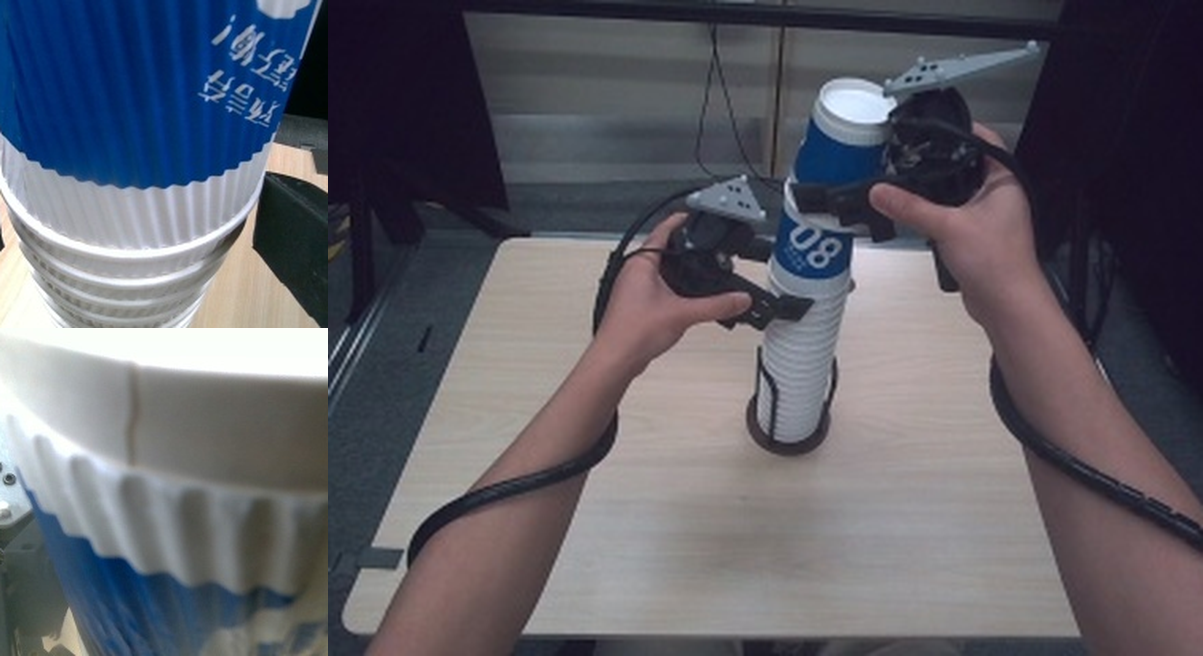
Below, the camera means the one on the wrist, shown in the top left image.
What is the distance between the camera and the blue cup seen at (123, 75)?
4.9 cm
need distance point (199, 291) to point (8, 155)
6.4 cm
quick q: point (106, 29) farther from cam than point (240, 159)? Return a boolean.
False
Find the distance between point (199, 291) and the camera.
9.9 cm
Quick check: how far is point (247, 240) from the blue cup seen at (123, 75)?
38.4 cm
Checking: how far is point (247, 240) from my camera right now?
40.8 cm
